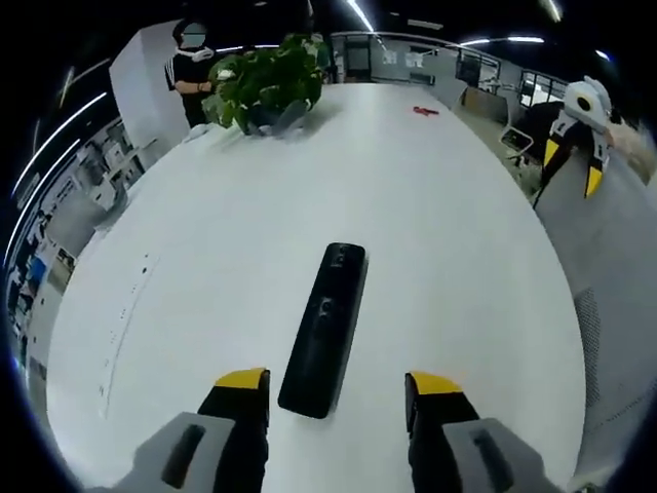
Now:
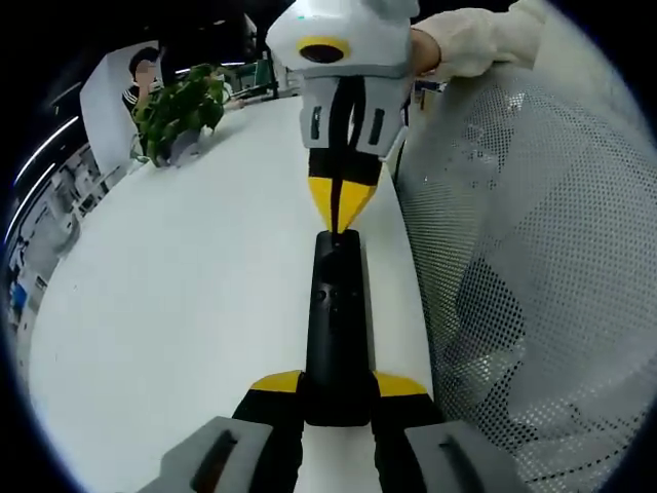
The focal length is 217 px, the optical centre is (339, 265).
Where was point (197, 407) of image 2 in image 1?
[488, 398]
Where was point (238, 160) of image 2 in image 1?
[381, 147]
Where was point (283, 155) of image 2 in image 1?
[433, 155]
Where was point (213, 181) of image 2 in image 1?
[369, 165]
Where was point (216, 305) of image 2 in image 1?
[479, 306]
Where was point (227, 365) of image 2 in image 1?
[505, 354]
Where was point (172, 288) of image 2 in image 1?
[415, 289]
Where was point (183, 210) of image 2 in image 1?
[352, 191]
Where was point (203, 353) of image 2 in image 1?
[485, 351]
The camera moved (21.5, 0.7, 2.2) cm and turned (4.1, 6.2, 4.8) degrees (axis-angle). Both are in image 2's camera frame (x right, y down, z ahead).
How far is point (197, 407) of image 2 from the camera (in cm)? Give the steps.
In image 1: (488, 398)
Lens distortion: too large to triangulate
Depth by eye ≈ 10.2 cm
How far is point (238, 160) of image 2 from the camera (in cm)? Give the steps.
In image 1: (381, 147)
Lens distortion: too large to triangulate
Depth by eye ≈ 34.9 cm
